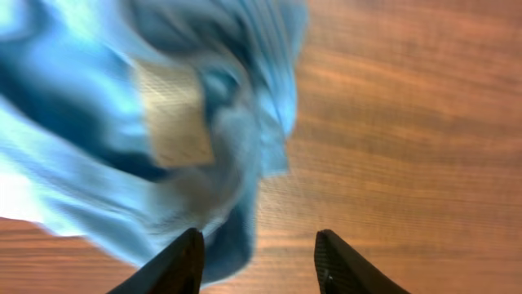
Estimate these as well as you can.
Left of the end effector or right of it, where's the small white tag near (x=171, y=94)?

left

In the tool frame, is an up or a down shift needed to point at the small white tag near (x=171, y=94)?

up

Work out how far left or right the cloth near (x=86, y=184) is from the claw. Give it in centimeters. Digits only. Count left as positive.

11

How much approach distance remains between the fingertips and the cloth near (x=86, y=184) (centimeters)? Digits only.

7

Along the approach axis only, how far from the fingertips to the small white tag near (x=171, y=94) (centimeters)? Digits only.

8

